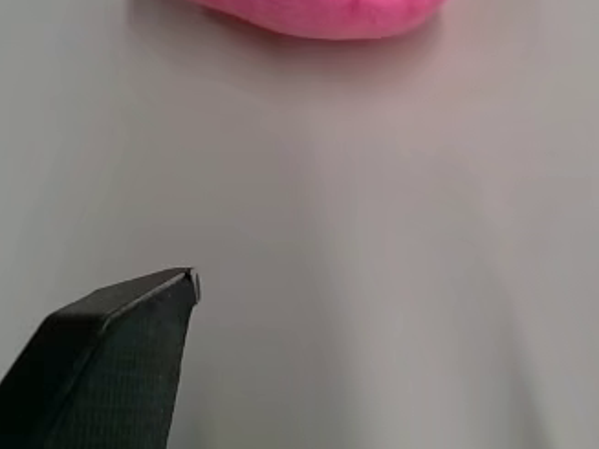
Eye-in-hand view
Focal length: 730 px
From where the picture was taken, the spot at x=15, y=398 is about 67 millimetres away.
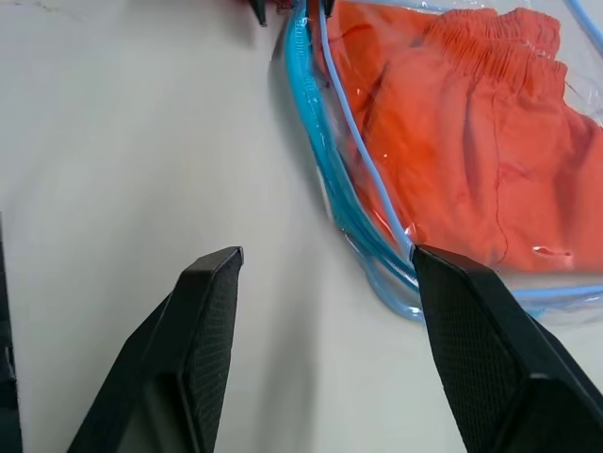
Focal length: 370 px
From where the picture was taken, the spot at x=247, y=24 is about 244 millimetres away.
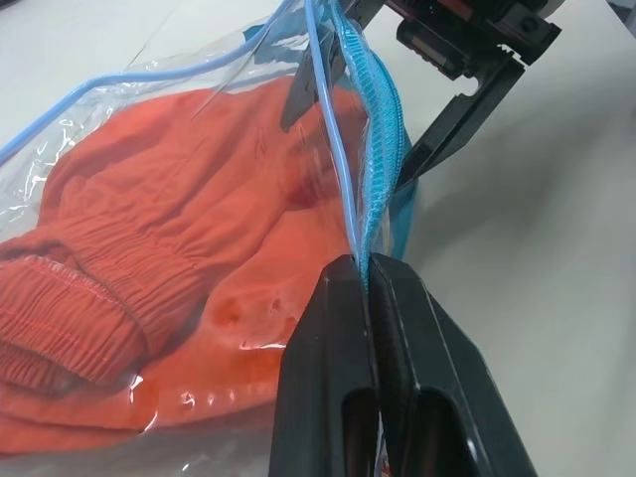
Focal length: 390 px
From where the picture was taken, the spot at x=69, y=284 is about 141 millimetres away.
